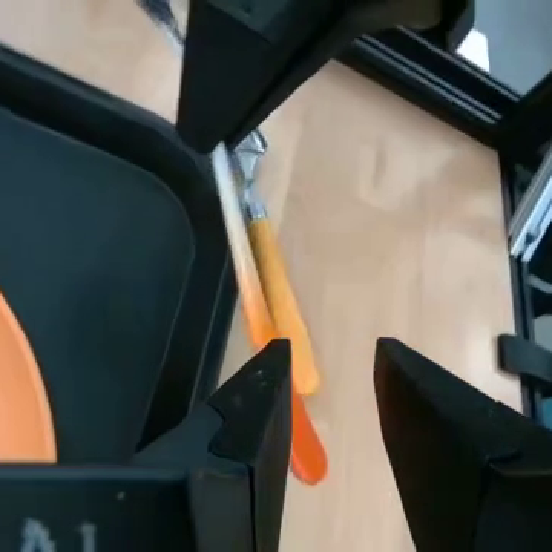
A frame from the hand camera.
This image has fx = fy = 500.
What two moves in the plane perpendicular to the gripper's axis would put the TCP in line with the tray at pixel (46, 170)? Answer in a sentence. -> It's 4.8 inches left and 1.0 inches up in the gripper's frame.
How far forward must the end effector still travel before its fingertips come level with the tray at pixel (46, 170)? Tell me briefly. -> Around 5.5 inches to go.
